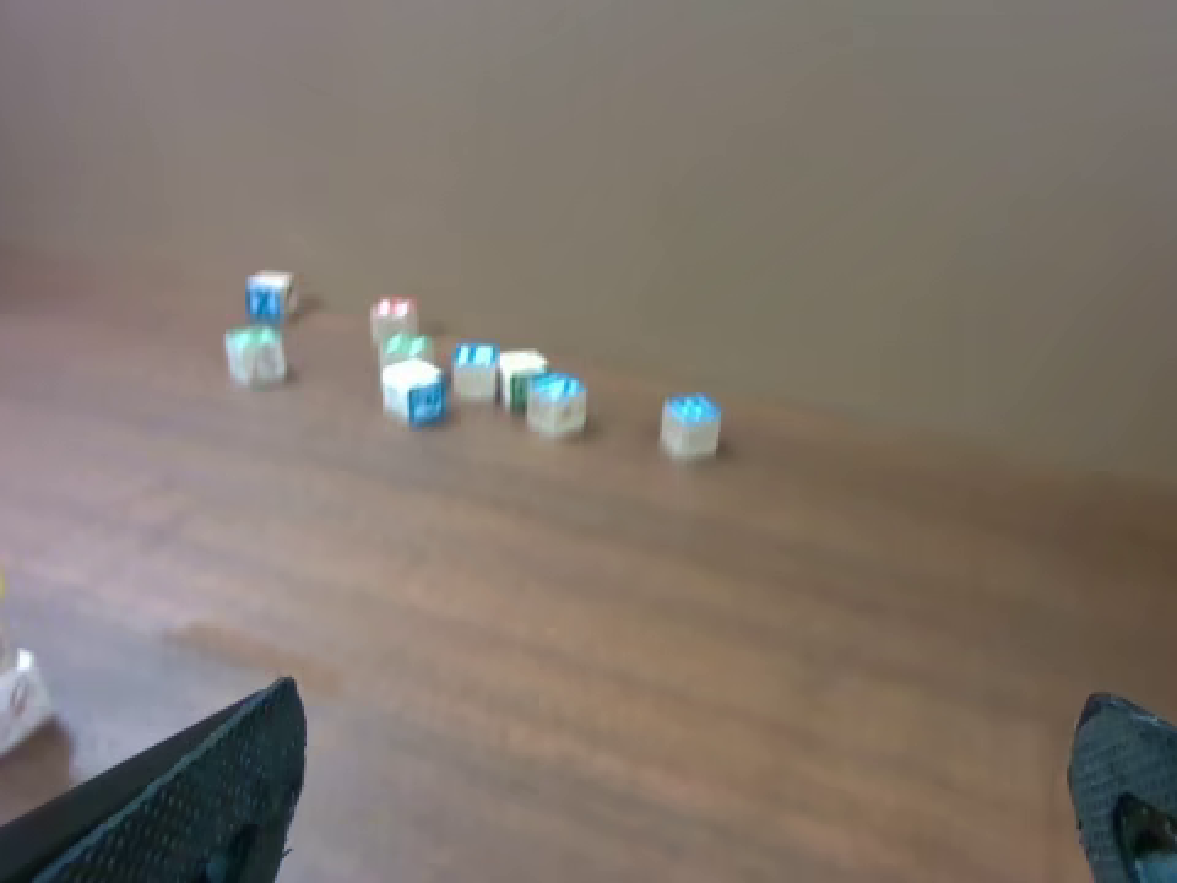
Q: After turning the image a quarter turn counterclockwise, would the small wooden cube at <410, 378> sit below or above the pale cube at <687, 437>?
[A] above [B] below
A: [B] below
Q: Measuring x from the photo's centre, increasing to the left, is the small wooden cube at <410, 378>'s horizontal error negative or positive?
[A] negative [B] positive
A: [B] positive
